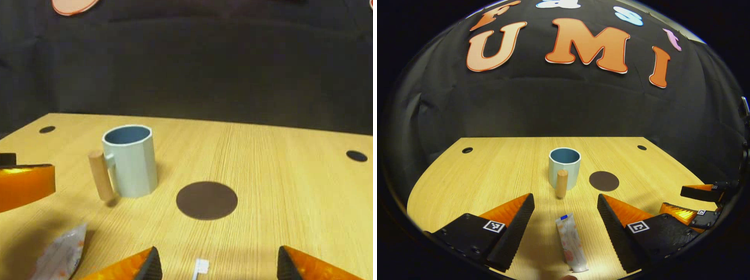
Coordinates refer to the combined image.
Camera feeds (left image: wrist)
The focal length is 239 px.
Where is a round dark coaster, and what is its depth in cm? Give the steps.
Position in the image: (206, 200)
Edges: (175, 200), (237, 200)
Apparent span = 237 - 175 = 62 px
True span: about 8.8 cm
Depth = focal length * true span / apparent span = 239 * 8.8 / 62 = 33.9 cm
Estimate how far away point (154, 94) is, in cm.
61.6
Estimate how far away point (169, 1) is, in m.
0.453
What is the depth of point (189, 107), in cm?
62.2
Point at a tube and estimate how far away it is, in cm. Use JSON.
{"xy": [58, 258], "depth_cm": 19.9}
